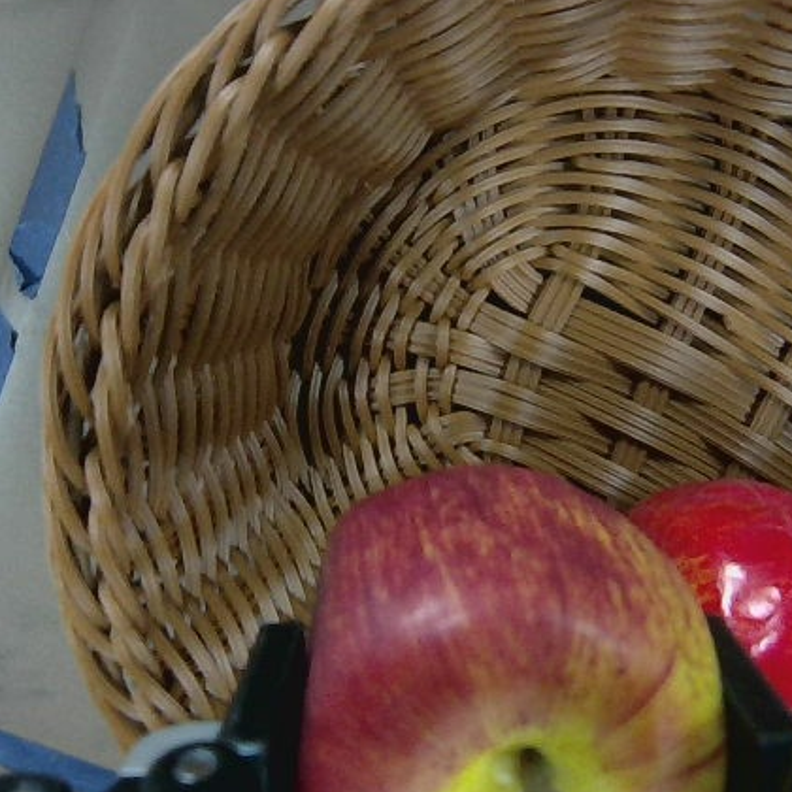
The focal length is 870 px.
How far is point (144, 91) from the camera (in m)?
0.208
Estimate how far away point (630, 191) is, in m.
0.208
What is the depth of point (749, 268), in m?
0.212
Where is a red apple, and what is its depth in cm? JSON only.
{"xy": [502, 628], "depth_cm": 12.3}
